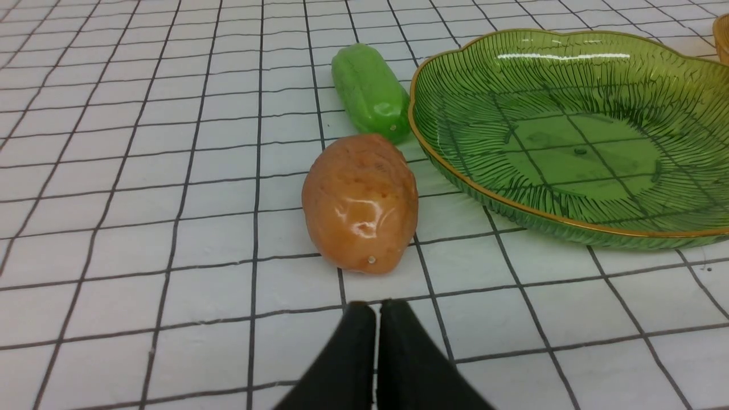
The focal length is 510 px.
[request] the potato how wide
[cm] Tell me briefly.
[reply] Measured across, the potato comes to 6.1 centimeters.
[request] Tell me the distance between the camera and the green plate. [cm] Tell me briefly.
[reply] The green plate sits 39.1 centimeters from the camera.
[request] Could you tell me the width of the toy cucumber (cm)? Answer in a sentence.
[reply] The span of the toy cucumber from edge to edge is 4.4 centimeters.
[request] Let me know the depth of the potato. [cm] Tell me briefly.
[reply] The potato sits 25.5 centimeters from the camera.
